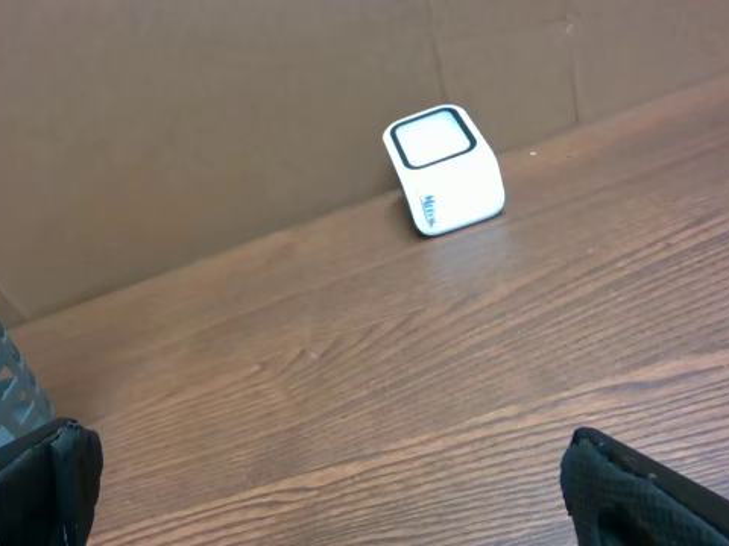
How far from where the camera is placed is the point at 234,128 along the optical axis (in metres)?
0.580

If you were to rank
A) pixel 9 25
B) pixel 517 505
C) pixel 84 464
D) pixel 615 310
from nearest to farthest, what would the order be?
pixel 84 464
pixel 517 505
pixel 615 310
pixel 9 25

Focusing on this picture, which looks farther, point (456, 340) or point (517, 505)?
point (456, 340)

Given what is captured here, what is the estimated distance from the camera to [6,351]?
1.014 ft

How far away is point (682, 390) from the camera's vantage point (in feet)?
0.904

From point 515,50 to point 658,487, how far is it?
589mm

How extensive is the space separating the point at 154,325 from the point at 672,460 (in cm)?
46.7

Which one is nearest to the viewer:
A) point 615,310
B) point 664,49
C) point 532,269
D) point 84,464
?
point 84,464

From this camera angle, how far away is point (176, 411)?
0.384m

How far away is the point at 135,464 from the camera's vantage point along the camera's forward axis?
1.141ft

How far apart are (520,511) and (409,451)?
69 mm

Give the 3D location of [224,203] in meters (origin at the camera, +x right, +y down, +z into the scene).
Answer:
(-0.183, -0.090, 0.627)

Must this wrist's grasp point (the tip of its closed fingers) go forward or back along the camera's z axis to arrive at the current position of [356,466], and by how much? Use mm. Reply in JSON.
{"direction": "forward", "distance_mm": 198}

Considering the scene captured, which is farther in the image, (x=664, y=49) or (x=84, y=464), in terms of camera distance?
(x=664, y=49)

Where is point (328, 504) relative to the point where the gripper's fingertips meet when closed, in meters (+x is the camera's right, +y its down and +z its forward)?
(-0.012, 0.097, 0.183)

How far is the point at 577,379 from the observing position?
300 mm

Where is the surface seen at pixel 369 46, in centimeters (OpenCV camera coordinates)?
(0.5, -25.4, 55.2)

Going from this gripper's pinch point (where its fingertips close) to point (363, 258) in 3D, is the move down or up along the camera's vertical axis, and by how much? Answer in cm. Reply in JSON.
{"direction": "up", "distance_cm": 4.9}

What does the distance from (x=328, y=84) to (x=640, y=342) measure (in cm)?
42.1

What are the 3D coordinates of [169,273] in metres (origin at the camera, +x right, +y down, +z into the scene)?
(-0.256, 0.001, 0.627)

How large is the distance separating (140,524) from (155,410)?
4.26 inches

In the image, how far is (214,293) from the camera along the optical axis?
54.0 centimetres

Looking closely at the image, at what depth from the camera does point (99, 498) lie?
329 millimetres

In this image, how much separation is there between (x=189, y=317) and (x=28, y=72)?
0.335 metres

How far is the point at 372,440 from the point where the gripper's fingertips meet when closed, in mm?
223

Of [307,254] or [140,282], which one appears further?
[140,282]

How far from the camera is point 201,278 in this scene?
58.5 centimetres
